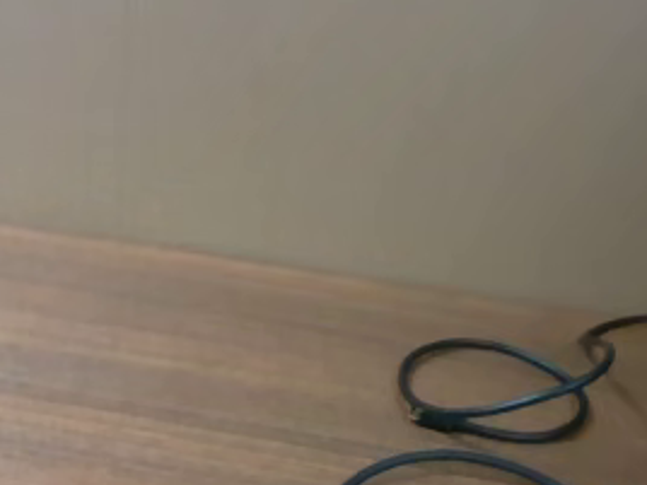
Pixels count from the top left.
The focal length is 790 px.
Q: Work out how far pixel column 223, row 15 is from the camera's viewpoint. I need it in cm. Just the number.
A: 58.2
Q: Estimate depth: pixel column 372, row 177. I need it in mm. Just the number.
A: 612
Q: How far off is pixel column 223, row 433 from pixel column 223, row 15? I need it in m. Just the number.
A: 0.312
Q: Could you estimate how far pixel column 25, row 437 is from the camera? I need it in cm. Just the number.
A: 40.1
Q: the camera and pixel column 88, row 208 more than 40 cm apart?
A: yes
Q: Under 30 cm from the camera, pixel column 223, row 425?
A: no
